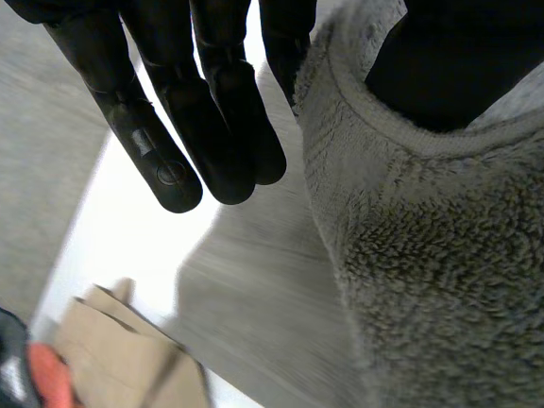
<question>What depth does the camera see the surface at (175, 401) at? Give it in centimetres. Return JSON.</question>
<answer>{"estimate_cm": 25}</answer>
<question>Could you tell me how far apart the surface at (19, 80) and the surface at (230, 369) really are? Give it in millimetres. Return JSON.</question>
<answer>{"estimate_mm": 504}</answer>
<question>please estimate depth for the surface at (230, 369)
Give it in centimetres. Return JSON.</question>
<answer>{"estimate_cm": 26}</answer>
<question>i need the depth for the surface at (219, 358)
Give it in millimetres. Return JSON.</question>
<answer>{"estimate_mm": 265}</answer>
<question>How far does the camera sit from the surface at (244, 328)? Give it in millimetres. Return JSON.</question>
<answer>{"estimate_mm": 265}</answer>
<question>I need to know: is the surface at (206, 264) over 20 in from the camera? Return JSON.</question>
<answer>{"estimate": false}</answer>
